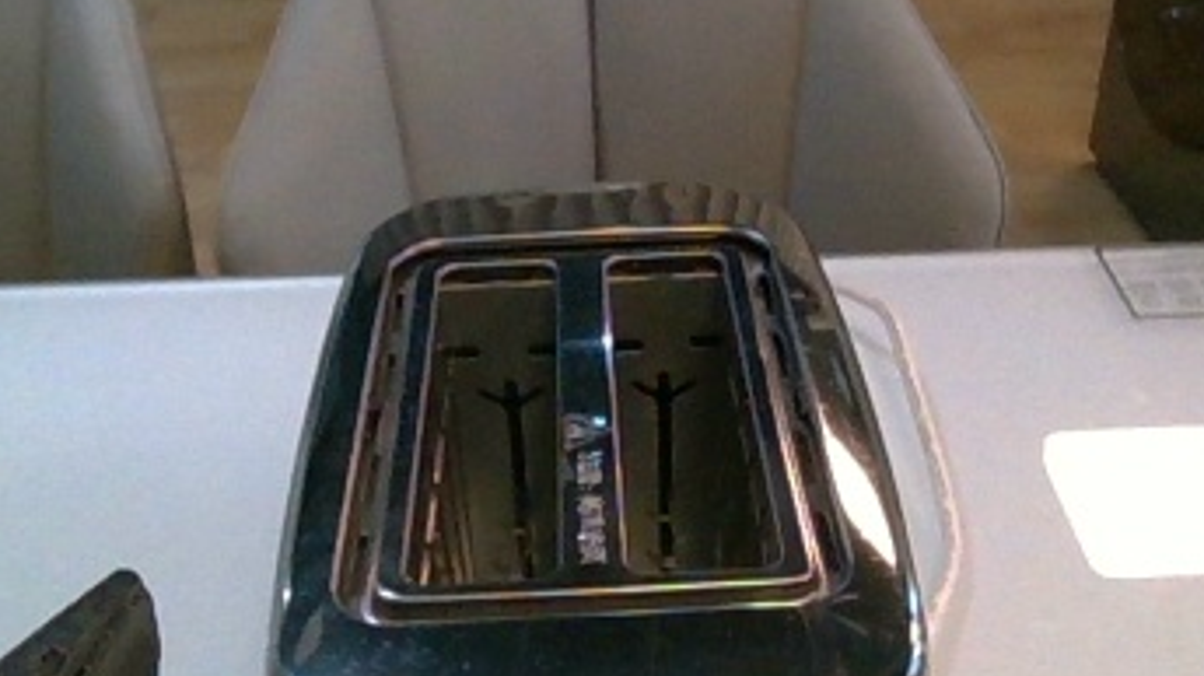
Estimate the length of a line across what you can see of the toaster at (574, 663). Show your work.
True span ≈ 14.3 cm
Edges: (271, 663), (925, 663)
Span in pixels = 925 - 271 = 654 px
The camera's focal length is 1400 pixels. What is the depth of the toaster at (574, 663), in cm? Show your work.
Distance from the camera = focal length × true span / span in pixels = 1400 × 14.3 / 654 = 30.6 cm
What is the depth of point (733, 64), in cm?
93.3
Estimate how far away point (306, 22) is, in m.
0.867
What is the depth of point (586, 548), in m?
0.332
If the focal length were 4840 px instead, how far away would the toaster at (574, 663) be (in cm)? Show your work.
Distance from the camera = focal length × true span / span in pixels = 4840 × 14.3 / 654 = 105.8 cm
